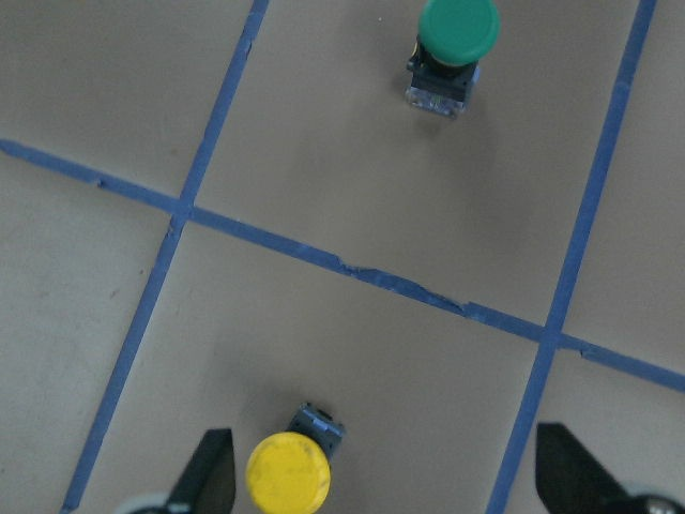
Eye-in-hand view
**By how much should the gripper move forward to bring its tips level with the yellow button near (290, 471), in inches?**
I'd say 2 inches.

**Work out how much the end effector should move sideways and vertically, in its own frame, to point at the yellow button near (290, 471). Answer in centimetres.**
You'd move 4 centimetres left and 4 centimetres down.

